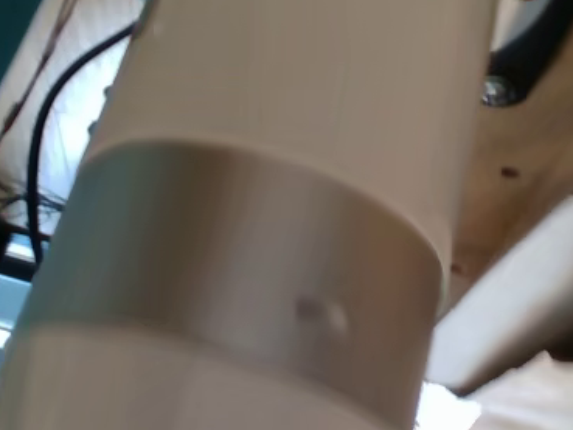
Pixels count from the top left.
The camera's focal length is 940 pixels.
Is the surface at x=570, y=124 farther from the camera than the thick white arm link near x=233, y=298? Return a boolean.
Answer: True
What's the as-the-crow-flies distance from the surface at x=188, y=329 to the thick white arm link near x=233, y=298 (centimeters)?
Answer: Approx. 1.0 centimeters
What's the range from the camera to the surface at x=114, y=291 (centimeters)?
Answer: Approx. 17.8 centimeters
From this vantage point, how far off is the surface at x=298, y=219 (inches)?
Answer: Approx. 7.2 inches
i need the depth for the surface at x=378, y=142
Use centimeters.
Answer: Approx. 19.6 centimeters
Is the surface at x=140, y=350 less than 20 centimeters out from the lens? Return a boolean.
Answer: True
